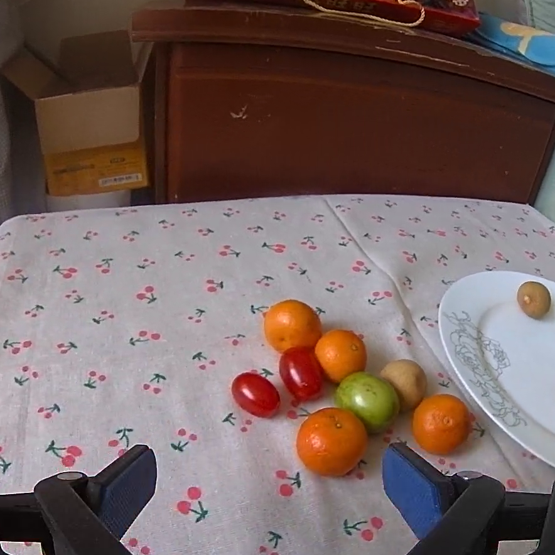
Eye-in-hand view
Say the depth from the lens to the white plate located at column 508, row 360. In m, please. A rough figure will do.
0.28 meters, roughly.
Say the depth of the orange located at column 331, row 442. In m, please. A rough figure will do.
0.20 meters, roughly.
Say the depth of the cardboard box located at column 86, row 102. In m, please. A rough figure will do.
0.45 meters, roughly.
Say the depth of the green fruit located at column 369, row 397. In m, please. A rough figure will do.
0.22 meters, roughly.
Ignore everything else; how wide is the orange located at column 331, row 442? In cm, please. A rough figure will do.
Close to 3 centimeters.
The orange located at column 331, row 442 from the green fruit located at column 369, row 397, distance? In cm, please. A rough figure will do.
That's roughly 3 centimeters.
